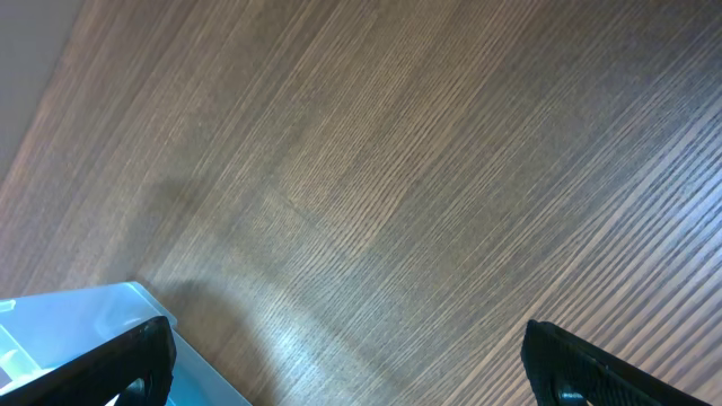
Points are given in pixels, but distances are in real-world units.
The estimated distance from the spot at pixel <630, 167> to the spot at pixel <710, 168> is 4.3 cm.
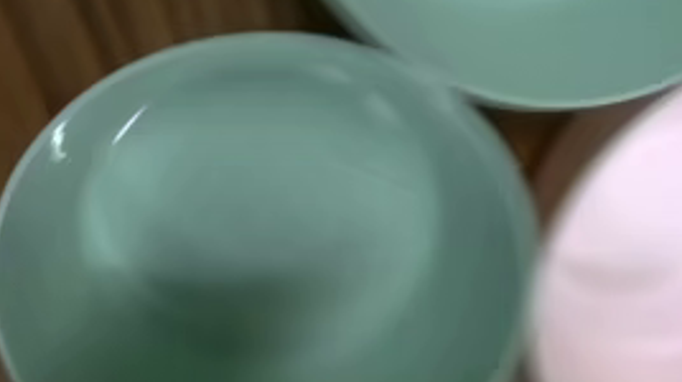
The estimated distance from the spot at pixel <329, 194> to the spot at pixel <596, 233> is 8.0 cm.
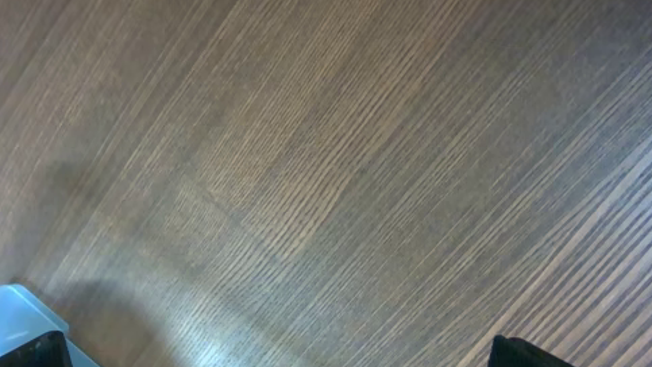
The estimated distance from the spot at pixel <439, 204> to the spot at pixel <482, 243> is 3.4 cm.
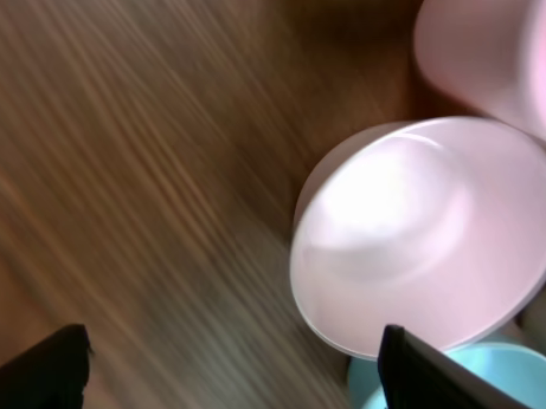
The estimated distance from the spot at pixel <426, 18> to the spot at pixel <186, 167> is 13.0 cm.
